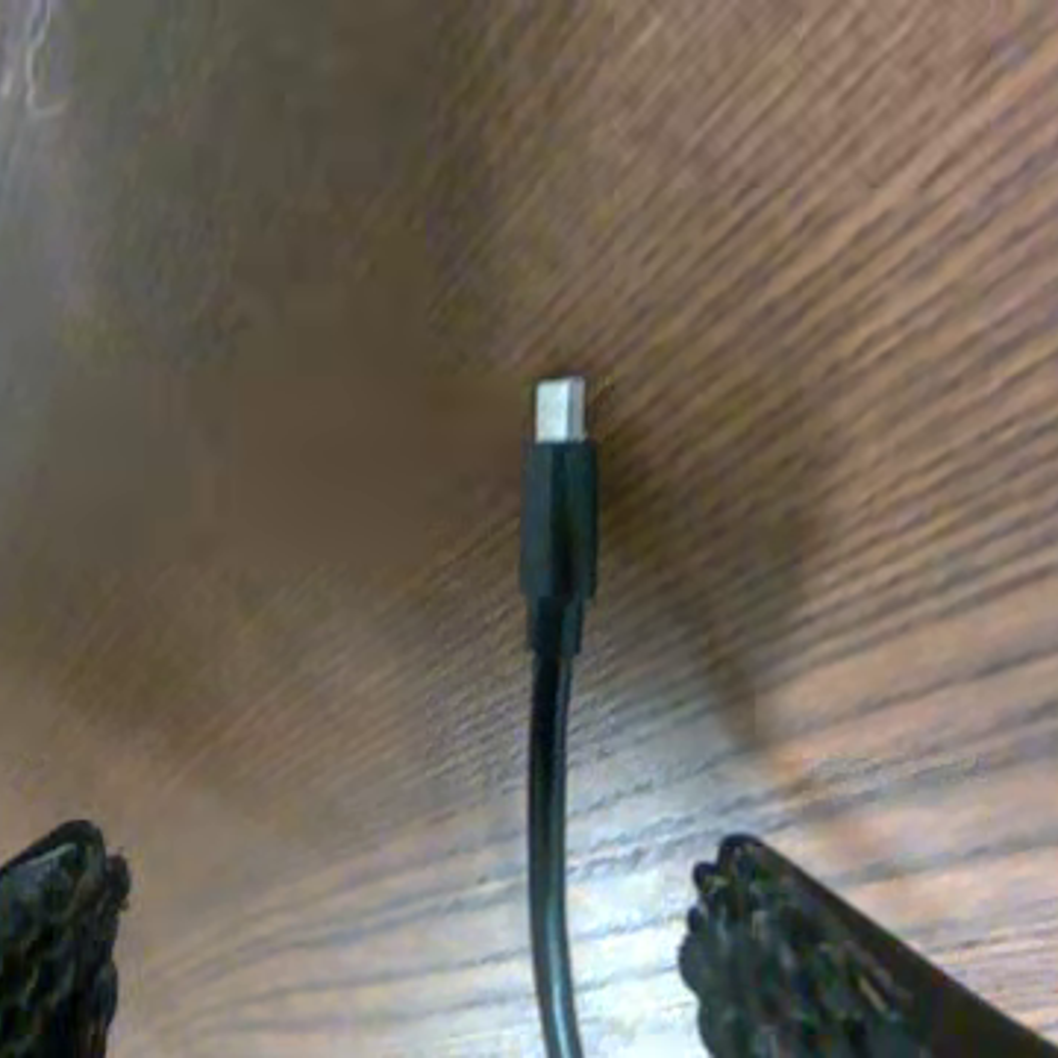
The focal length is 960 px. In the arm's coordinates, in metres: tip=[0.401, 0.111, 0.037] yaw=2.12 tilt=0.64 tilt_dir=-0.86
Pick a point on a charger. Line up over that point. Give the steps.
Charger: at (548, 733)
Going straight down, the gripper lands at: (623, 649)
Error right in the picture ≈ -0.005 m
Error up in the picture ≈ -0.011 m
Picture right, in the arm's axes = (cos(yaw), sin(yaw)) = (cos(2.12), sin(2.12)) = (-0.522, 0.853)
Picture up, in the arm's axes = (-sin(yaw), cos(yaw)) = (-0.853, -0.522)
Move = error right · picture right + error up · picture up = -0.005 · (-0.522, 0.853) + (-0.011) · (-0.853, -0.522) = (0.012, 0.001) m
New position = tip + move = (0.401, 0.111) + (0.012, 0.001) = (0.413, 0.112) m
Distance to move = √(0.012² + 0.001²) = 0.012 m
Lined up to begin with (within 0.02 m)? 0.012 < 0.02, so yes
